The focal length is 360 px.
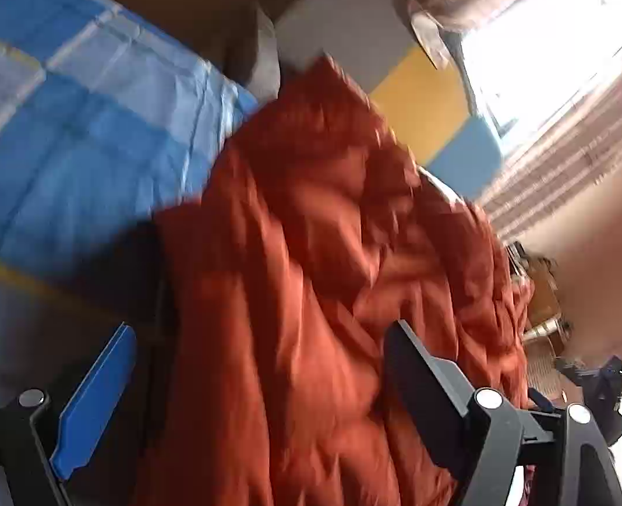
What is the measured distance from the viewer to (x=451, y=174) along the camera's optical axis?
134.3 centimetres

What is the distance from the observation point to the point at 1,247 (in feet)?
0.382

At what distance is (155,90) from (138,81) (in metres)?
0.017

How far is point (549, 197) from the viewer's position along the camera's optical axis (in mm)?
1620

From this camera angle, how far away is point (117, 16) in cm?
26.6

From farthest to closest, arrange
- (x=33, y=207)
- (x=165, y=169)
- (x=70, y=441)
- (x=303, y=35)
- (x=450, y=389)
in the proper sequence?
(x=303, y=35)
(x=165, y=169)
(x=33, y=207)
(x=450, y=389)
(x=70, y=441)

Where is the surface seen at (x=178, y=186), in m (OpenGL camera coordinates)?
(-0.090, 0.046, -0.232)

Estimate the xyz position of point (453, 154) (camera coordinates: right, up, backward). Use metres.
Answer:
(0.566, 0.367, -1.284)

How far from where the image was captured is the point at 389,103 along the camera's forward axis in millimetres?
1071

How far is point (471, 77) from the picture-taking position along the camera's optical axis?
3.677ft

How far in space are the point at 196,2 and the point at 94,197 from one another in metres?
1.184

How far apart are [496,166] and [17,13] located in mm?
1662

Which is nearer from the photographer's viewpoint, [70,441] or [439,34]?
[70,441]

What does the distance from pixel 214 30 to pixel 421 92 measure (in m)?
0.748

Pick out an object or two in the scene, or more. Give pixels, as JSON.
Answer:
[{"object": "orange puffer jacket", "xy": [316, 308]}]

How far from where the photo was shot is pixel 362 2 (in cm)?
84.0

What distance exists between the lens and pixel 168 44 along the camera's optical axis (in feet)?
1.030

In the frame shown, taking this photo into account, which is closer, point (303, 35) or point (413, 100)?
point (303, 35)
